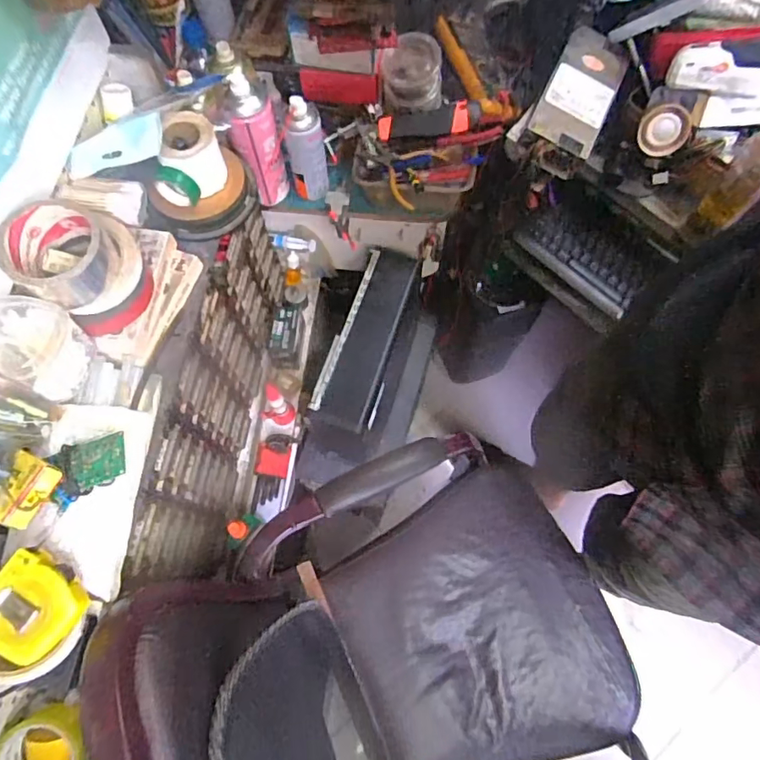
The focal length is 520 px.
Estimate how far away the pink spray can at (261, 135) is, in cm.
72.6
